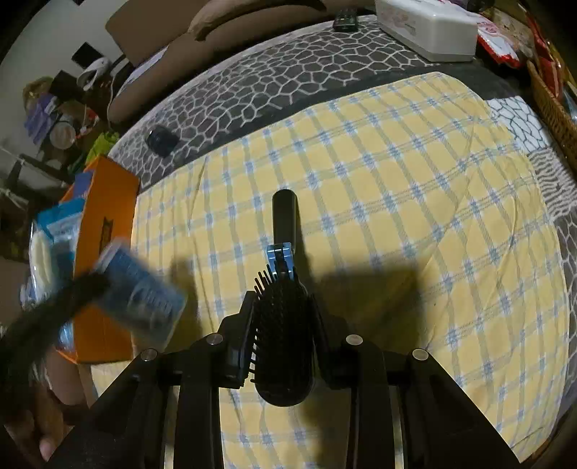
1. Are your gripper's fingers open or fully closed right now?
Partly open
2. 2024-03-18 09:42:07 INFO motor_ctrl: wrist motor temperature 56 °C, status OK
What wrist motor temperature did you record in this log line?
56 °C
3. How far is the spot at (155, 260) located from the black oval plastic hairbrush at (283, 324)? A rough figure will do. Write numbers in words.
nine inches
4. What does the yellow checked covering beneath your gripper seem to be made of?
It seems to be made of fabric.
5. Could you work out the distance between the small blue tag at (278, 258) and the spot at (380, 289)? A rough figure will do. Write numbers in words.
three inches
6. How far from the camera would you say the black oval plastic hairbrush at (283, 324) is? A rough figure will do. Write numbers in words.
four inches
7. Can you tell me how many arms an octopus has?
An octopus has eight arms.
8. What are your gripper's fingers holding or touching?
A black hairbrush
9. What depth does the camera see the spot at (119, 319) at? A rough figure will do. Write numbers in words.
five inches
